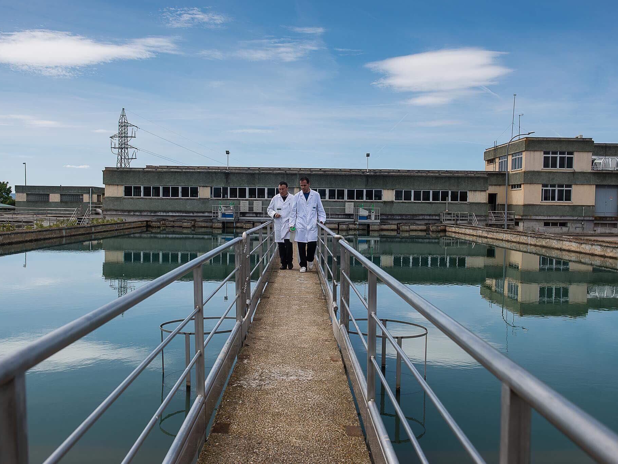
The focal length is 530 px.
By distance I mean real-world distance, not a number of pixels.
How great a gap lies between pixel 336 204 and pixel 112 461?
3817cm

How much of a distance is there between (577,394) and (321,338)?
343 centimetres

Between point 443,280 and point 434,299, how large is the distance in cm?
340

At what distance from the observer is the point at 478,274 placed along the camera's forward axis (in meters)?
17.8

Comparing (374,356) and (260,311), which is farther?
(260,311)

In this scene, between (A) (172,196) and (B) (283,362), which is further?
(A) (172,196)

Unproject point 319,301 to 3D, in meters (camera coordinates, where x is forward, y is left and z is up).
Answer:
(8.55, -0.17, -1.11)

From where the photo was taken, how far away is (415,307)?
8.45 feet

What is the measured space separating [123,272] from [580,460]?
553 inches

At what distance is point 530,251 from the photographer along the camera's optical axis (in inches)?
976

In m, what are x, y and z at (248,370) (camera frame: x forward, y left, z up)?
(5.05, 0.58, -1.32)

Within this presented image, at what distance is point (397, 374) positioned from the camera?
260 inches

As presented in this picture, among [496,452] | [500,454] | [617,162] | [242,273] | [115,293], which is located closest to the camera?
[500,454]

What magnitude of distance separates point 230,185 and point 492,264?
87.3 ft

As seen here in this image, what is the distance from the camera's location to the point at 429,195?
43.4 meters

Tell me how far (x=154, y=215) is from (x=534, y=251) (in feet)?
96.6

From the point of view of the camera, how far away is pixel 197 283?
3529 millimetres

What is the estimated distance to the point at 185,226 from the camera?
3990 centimetres

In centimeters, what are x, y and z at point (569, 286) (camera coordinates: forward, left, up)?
(1547, -753, -157)

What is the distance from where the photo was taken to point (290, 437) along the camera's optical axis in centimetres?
367

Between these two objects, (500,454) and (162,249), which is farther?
(162,249)

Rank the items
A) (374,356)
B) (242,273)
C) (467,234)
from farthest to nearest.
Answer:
(467,234) → (242,273) → (374,356)

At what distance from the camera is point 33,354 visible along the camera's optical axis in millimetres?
1462
